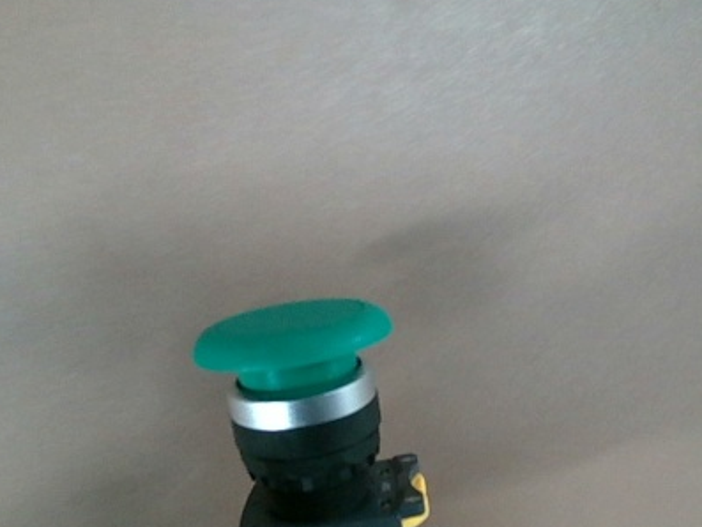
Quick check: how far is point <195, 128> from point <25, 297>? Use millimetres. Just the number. 64
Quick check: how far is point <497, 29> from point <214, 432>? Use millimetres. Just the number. 132
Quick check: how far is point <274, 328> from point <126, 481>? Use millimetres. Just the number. 91
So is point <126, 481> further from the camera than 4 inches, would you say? yes
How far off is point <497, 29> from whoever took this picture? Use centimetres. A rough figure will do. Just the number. 18
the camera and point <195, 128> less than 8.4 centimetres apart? no
